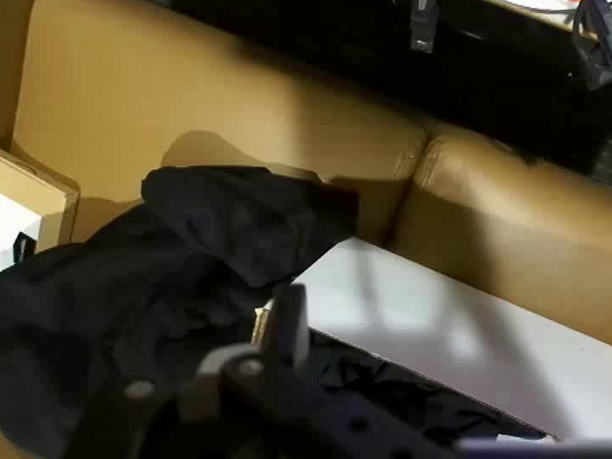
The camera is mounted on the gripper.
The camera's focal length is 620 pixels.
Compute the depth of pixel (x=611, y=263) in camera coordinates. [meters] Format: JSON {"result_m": 0.785}
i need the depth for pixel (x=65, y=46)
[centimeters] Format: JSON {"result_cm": 90.6}
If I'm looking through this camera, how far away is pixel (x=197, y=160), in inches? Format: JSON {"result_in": 34.7}
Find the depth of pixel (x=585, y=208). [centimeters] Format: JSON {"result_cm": 79.7}
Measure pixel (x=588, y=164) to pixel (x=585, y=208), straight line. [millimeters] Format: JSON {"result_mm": 428}
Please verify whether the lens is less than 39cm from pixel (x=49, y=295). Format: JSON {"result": false}
